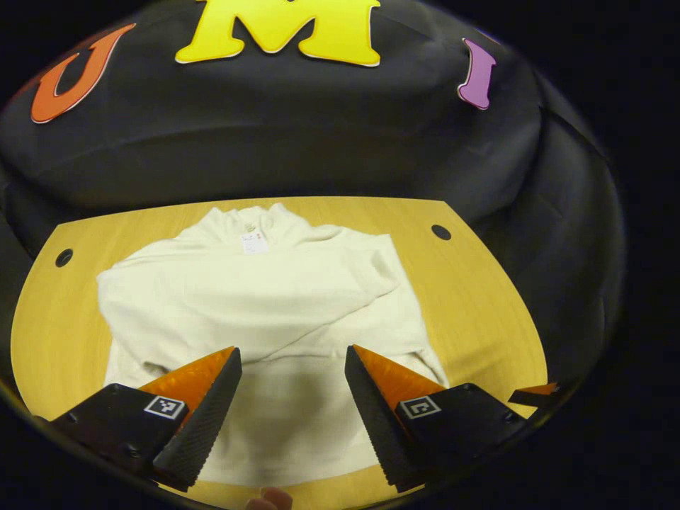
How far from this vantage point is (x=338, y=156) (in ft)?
1.332

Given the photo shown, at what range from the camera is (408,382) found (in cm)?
9.5

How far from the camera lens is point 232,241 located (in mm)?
323

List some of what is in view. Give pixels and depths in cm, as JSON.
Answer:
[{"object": "white garment", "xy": [265, 297], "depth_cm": 26.0}, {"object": "wooden table", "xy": [470, 297], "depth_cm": 34.3}]

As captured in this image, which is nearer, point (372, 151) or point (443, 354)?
point (443, 354)

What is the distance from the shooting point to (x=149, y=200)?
335mm

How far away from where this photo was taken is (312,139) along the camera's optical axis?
37.2 cm

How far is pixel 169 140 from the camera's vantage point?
0.864 feet

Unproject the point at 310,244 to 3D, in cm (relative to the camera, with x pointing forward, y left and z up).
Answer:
(34.5, 4.5, 1.9)

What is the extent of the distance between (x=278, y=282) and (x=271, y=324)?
65 mm

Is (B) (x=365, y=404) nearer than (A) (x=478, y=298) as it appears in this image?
Yes

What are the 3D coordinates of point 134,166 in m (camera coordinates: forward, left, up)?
(0.264, 0.376, 0.200)

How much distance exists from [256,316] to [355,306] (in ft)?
0.392

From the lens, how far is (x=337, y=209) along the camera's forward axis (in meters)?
0.442

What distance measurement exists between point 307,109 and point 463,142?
34.2 centimetres

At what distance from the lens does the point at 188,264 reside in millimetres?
267

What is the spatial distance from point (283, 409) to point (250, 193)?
0.428m

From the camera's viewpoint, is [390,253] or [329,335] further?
[390,253]
